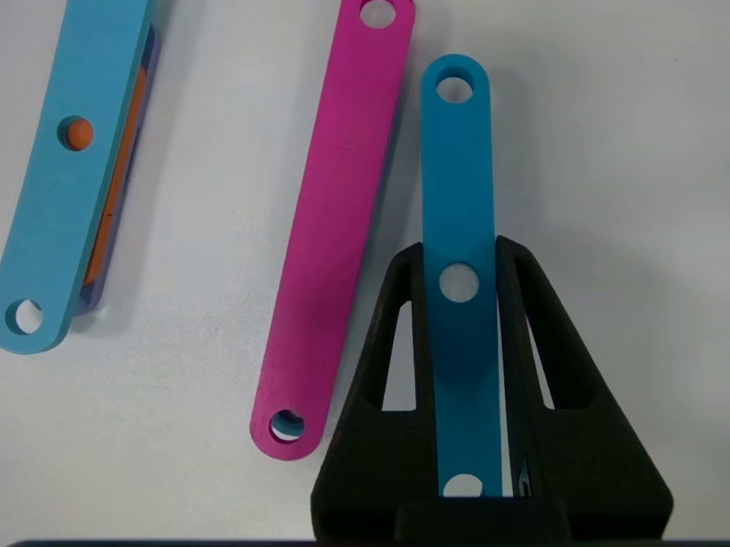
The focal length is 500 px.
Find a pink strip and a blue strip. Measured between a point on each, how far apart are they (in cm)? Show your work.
Pink strip: at (368, 54), depth: about 13.0 cm
Blue strip: at (456, 124), depth: about 12.8 cm
Difference across the image: about 3.0 cm
Depth difference = 13.0 - 12.8 = 0.2 cm
Straight-line distance = sqrt(difference across the image^2 + depth difference^2) = sqrt(3.0^2 + 0.2^2) = 3.0 cm
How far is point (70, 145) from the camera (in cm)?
13.4
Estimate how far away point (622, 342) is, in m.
0.14
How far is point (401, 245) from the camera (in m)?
0.14
